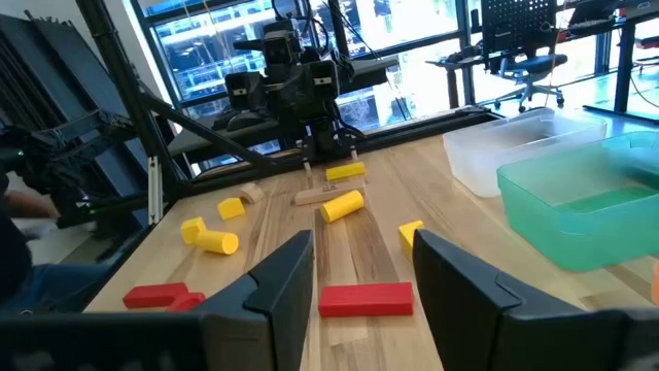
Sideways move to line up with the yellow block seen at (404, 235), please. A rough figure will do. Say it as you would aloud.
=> six centimetres to the right
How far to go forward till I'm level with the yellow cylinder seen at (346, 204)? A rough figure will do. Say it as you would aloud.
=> thirty-six centimetres
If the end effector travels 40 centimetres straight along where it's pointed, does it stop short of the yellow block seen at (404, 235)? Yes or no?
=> no
